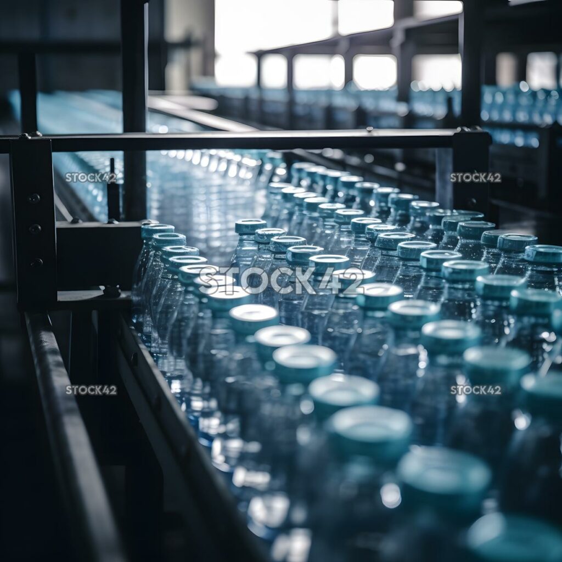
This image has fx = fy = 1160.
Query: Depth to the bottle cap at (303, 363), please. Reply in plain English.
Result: The bottle cap at (303, 363) sits about 0.554 metres away.
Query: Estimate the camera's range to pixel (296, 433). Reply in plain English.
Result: Somewhere near 0.562 metres.
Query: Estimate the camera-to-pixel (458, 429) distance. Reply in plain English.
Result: The depth is 0.596 metres.
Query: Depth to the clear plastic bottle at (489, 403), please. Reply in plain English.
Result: 0.582 metres, roughly.
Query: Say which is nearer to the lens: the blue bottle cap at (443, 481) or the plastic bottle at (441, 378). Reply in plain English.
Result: The nearer one is the blue bottle cap.
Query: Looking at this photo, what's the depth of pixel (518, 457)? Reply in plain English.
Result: Looks like 0.550 metres.
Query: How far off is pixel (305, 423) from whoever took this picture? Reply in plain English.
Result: It's roughly 0.558 metres from the lens.
